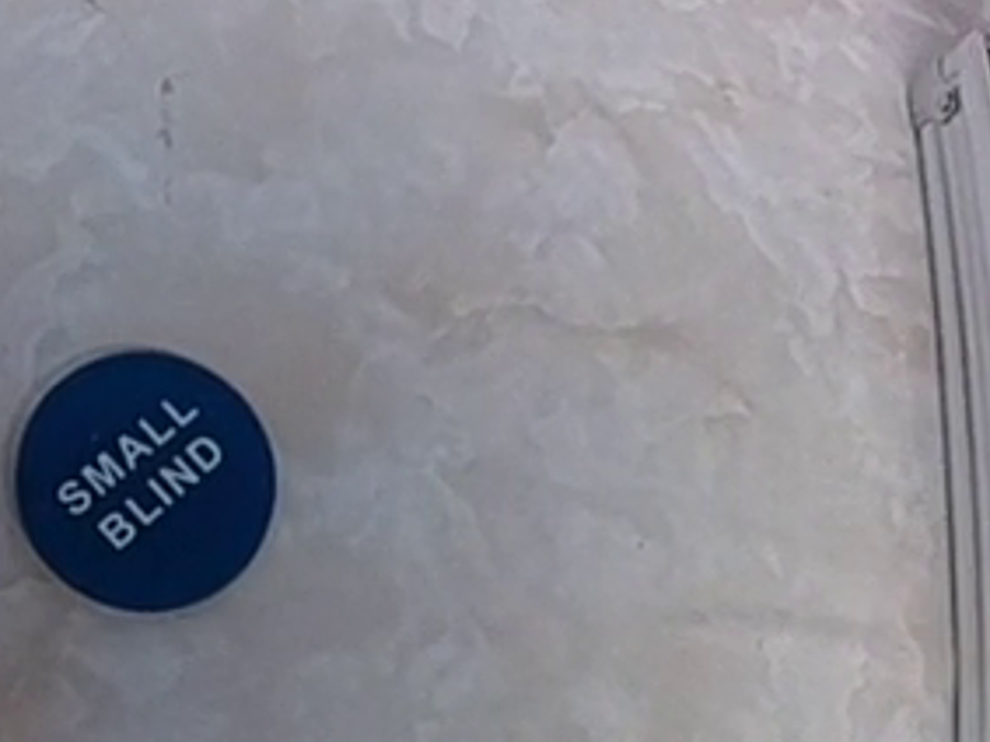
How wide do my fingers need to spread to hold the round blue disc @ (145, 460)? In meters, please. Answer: 0.048
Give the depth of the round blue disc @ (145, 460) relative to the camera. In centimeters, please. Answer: 22.5
